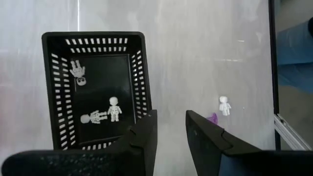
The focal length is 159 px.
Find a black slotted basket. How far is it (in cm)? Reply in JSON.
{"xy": [53, 93], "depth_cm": 17.1}
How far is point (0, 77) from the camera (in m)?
0.199
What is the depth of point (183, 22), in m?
0.274
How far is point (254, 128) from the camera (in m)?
0.314
